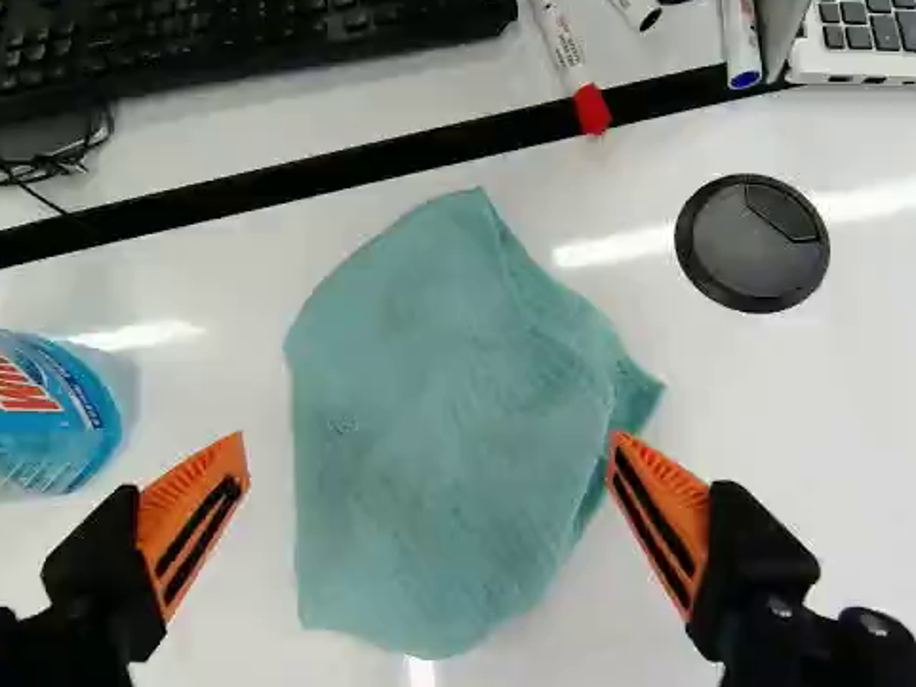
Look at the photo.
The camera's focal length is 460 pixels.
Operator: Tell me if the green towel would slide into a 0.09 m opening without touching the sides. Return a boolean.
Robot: False
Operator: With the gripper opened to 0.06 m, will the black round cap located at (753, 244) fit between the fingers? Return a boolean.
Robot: False
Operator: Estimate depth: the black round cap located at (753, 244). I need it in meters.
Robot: It's 0.278 m away.
